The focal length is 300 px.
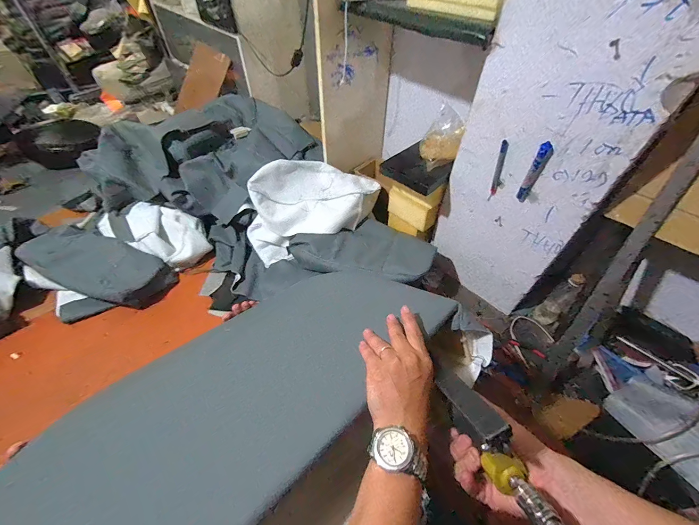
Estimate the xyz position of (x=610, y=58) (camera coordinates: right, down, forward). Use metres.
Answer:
(0.409, -0.320, 0.468)

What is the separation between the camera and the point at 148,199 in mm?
986

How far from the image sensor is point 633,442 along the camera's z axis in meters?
0.673

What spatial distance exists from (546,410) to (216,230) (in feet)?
3.551

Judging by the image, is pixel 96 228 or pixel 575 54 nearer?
pixel 575 54

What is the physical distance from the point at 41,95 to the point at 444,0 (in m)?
2.051

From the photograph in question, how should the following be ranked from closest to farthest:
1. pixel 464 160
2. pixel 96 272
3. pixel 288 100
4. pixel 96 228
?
1. pixel 464 160
2. pixel 96 272
3. pixel 96 228
4. pixel 288 100

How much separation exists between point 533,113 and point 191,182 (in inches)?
37.57

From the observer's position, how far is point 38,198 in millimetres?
1164

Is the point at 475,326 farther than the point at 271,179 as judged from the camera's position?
No

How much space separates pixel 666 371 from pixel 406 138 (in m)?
1.015

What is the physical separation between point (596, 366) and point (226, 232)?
1.144m

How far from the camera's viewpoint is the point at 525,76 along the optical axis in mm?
566

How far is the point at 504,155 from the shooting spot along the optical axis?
2.187 feet

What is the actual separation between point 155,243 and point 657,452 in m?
1.419

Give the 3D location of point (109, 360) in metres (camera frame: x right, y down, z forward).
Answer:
(-0.657, 0.269, 0.817)

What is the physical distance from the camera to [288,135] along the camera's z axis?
1.107 metres

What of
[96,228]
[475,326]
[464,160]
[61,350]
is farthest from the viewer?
[96,228]

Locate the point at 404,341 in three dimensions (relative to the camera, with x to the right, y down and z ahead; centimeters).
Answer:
(7.5, 10.7, 40.6)

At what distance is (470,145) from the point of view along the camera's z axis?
0.709 metres

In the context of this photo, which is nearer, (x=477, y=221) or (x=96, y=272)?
(x=477, y=221)

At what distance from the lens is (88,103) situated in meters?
1.616

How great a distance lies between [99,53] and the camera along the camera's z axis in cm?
155.7
